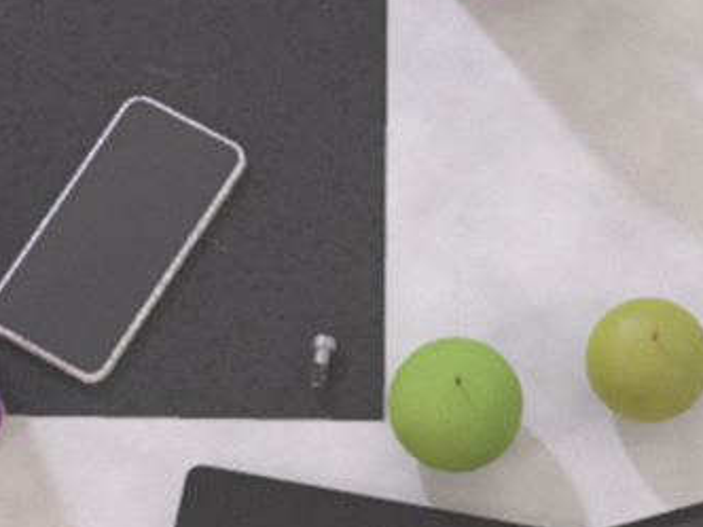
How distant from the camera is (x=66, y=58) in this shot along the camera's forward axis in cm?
139.4

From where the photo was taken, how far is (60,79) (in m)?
1.389

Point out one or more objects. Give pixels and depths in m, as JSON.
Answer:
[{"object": "phone", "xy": [115, 240], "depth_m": 1.342}]

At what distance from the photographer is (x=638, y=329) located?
1270 millimetres

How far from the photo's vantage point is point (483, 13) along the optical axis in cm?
140.5

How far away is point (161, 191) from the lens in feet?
4.440
